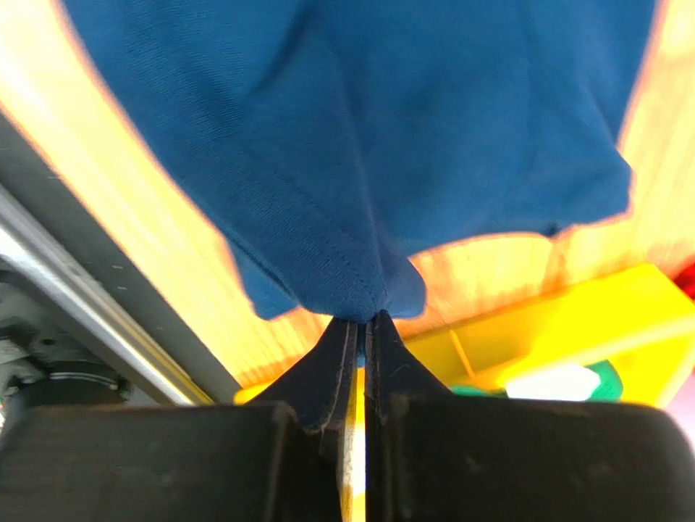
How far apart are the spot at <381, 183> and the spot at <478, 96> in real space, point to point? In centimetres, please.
Estimated: 6.0 cm.
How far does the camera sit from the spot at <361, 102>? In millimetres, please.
204 mm from the camera.
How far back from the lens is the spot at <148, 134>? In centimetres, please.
Approximately 18.9 cm.
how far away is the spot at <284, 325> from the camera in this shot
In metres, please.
0.318 m, roughly.
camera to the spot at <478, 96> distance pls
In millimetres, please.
The camera is 206 mm from the spot at <478, 96>.
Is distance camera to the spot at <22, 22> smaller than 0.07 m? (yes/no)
no
